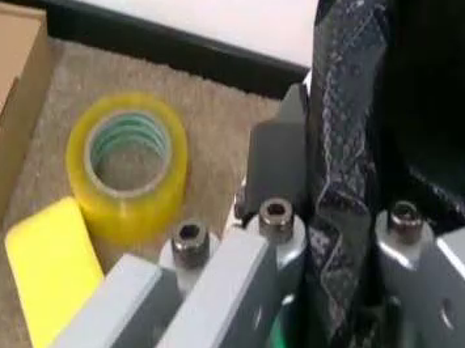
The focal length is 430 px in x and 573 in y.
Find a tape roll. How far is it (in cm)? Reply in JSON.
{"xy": [127, 217], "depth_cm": 41.6}
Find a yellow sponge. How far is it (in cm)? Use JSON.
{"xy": [58, 272], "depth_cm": 38.3}
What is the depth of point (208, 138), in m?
0.519
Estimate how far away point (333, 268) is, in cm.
9.5
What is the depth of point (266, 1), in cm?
49.0
